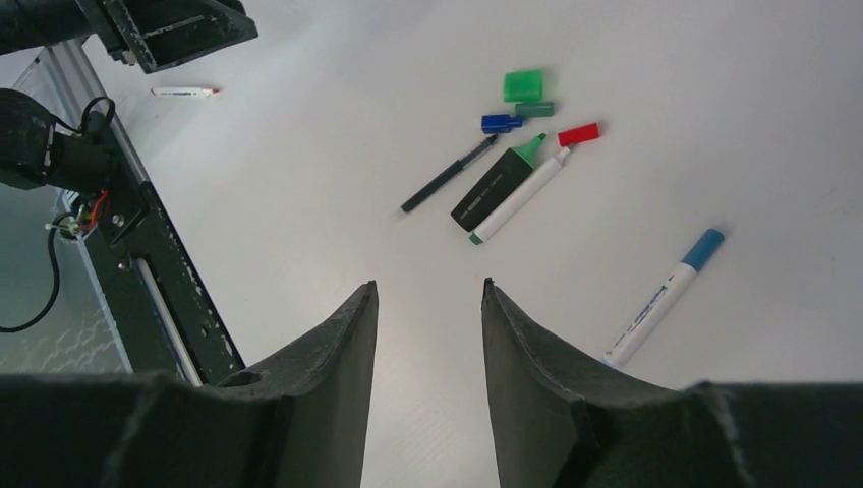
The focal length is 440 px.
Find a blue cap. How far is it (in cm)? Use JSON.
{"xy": [699, 254], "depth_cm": 29.7}
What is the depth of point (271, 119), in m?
0.476
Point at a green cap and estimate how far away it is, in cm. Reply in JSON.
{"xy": [525, 151], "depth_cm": 35.1}
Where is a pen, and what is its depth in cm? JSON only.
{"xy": [459, 165], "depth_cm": 37.7}
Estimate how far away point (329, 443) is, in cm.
7.5
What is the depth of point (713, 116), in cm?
31.7
